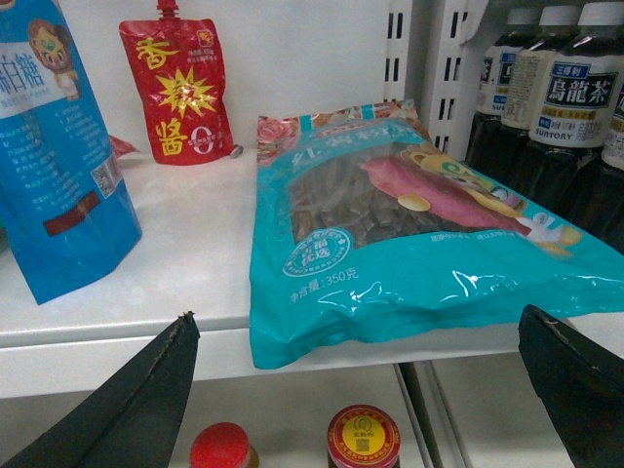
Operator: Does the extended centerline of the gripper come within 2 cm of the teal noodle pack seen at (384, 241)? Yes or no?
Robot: No.
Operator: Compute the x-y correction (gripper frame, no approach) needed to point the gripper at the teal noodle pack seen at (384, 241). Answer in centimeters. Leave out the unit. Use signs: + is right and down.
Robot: 2.9, 4.0
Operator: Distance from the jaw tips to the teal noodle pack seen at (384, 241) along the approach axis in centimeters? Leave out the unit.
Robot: 11.5
